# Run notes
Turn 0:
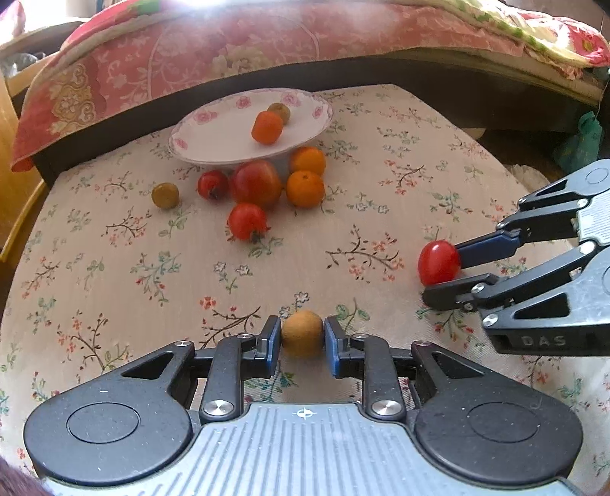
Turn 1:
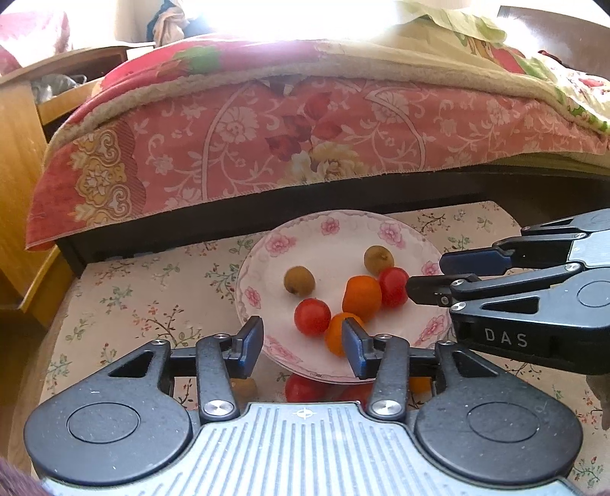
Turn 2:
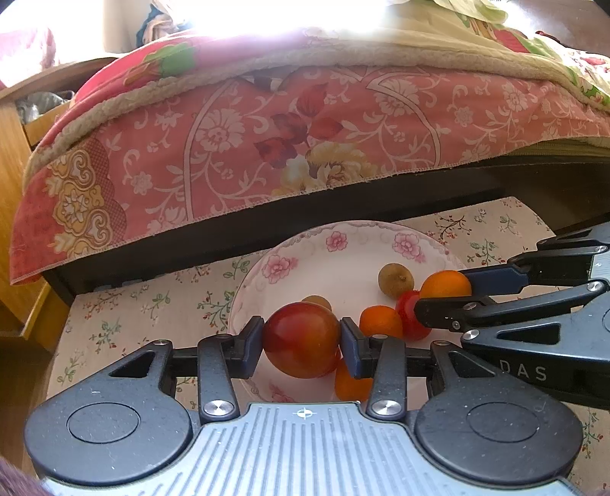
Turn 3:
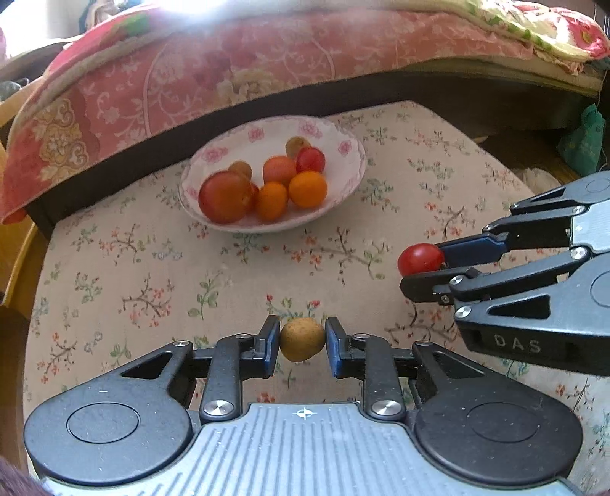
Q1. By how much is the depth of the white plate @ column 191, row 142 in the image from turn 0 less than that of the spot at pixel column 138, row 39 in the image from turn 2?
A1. 131.9 centimetres

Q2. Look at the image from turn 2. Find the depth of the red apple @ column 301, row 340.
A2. 12.9 centimetres

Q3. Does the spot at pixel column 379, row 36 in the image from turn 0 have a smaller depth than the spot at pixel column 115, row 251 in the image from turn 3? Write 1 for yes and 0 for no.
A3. 0

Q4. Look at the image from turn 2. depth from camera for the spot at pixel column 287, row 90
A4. 21.7 centimetres

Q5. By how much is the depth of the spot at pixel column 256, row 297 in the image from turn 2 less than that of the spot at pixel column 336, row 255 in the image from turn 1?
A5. 6.5 centimetres

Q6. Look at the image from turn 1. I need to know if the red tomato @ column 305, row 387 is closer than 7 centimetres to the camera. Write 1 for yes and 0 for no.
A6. 0

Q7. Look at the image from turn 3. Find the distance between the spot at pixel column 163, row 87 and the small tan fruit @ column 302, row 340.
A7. 32.6 centimetres

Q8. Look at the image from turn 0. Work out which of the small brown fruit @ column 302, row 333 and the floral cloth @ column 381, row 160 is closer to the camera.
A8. the small brown fruit

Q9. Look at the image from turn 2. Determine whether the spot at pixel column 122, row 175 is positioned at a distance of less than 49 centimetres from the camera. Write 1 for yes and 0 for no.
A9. 1

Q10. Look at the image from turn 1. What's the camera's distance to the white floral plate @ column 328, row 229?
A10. 29.3 centimetres

